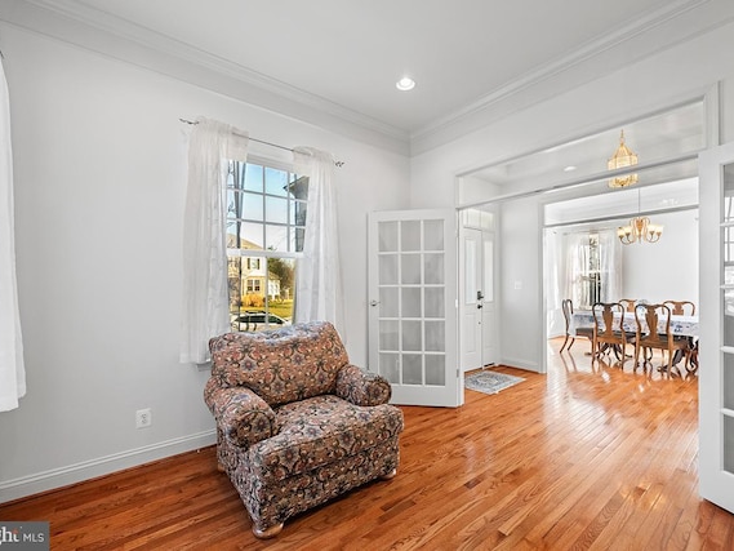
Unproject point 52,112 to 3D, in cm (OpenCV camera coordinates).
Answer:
(-189, -98, 221)

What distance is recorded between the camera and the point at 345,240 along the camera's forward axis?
3574 mm

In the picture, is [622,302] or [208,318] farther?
[622,302]

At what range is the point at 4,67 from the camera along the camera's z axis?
6.80 feet

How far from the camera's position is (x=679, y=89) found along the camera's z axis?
7.14 ft

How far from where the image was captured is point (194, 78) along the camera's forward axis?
2.71 metres

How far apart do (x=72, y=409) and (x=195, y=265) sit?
1121 millimetres

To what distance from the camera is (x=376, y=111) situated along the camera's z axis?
355 cm

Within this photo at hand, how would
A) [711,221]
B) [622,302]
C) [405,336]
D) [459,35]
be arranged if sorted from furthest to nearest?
[622,302], [405,336], [459,35], [711,221]

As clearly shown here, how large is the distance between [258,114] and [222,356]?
200 centimetres

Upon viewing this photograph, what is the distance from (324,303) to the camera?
10.5ft

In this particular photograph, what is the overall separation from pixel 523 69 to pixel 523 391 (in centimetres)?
316

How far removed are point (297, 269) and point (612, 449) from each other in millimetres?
2821

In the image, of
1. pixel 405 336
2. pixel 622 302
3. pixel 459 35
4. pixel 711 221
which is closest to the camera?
pixel 711 221

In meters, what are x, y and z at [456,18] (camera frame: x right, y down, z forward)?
(0.57, -1.65, 2.31)

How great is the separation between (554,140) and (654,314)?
332 centimetres

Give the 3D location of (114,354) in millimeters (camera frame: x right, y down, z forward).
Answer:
(-1638, 510, 2370)

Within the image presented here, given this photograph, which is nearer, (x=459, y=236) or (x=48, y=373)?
(x=48, y=373)

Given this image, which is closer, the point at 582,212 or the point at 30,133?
the point at 30,133

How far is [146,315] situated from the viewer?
248 cm

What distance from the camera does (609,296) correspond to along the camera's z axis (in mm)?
7340

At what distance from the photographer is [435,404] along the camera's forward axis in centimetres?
355

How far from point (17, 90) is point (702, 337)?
413 cm
